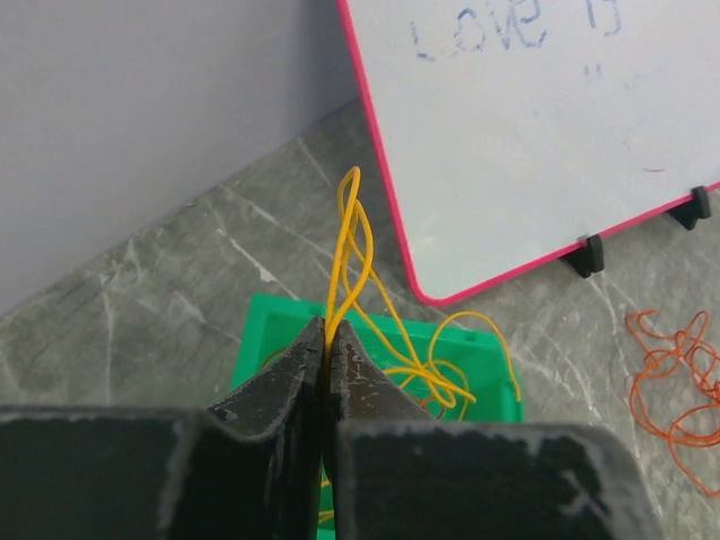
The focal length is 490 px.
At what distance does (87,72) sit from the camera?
0.843 feet

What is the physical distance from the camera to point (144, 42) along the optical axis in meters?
0.27

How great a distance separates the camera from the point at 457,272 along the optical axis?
0.36 metres

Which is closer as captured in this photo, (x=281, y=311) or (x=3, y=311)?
(x=281, y=311)

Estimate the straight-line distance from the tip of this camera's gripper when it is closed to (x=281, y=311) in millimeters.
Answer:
114

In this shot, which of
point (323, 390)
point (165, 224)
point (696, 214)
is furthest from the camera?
point (696, 214)

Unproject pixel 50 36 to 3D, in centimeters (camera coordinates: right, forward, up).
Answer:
(-15.0, 23.1, 11.3)

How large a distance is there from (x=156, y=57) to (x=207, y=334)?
6.92 inches

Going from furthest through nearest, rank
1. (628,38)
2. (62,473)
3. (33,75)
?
1. (628,38)
2. (33,75)
3. (62,473)

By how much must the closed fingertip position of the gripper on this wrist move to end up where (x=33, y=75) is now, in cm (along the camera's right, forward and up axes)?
(-15.3, 8.7, 11.5)

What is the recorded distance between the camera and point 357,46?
315 mm

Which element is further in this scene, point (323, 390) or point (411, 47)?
point (411, 47)

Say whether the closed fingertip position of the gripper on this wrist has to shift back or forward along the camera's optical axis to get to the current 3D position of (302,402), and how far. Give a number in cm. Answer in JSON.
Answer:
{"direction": "back", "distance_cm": 6.2}

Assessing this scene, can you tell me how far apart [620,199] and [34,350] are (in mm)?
463

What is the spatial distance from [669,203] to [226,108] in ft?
1.32

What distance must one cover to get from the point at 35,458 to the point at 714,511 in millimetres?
430

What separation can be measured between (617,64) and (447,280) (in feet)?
0.79

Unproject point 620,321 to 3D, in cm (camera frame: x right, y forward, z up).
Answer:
(21.8, 40.9, -4.3)

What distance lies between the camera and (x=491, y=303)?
391mm

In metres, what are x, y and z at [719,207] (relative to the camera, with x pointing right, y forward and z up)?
(0.389, 0.527, 0.067)

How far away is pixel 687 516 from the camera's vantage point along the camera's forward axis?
0.33 m

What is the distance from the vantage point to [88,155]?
11.37 inches

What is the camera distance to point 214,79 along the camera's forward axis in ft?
1.09

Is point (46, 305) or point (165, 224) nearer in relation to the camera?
point (46, 305)

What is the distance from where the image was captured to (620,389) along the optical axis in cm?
37.1

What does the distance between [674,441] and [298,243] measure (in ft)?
1.04

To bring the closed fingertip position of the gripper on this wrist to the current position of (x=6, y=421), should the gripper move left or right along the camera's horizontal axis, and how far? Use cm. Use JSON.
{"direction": "left", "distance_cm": 1.6}
